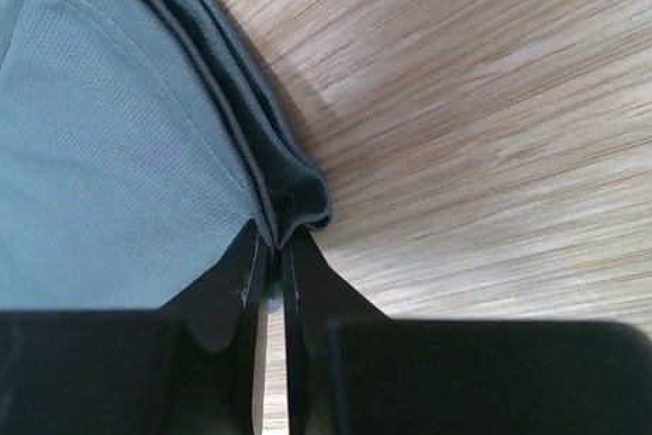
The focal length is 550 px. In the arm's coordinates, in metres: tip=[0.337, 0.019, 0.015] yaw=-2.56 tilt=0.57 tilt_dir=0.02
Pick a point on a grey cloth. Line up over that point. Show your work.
Grey cloth: at (62, 133)
Where the gripper would land: (281, 225)
Gap right in the image ≈ -0.076 m
Gap up in the image ≈ 0.009 m
Image right, in the arm's axes = (cos(yaw), sin(yaw)) = (cos(-2.56), sin(-2.56)) = (-0.836, -0.549)
Image up, in the arm's axes = (-sin(yaw), cos(yaw)) = (0.549, -0.836)
Move = gap right · image right + gap up · image up = -0.076 · (-0.836, -0.549) + 0.009 · (0.549, -0.836) = (0.068, 0.034) m
Target = tip + move = (0.337, 0.019) + (0.068, 0.034) = (0.405, 0.053) m
Length of the move = √(0.068² + 0.034²) = 0.076 m
Lined up before the move (within 0.02 m)? 0.076 ≥ 0.02, so no
